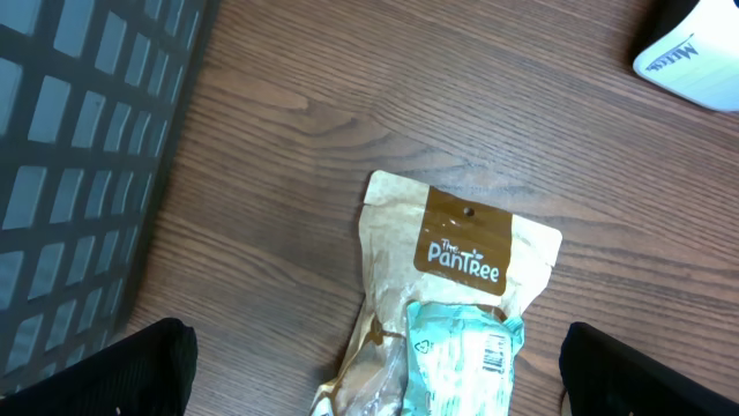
- If the camera wanted to lean toward the barcode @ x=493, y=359, which way would it lean, right or left?
- Right.
- To extend this photo's scene beyond the barcode, continuing away from the gripper, should I add canvas on the right or left edge?
- Right.
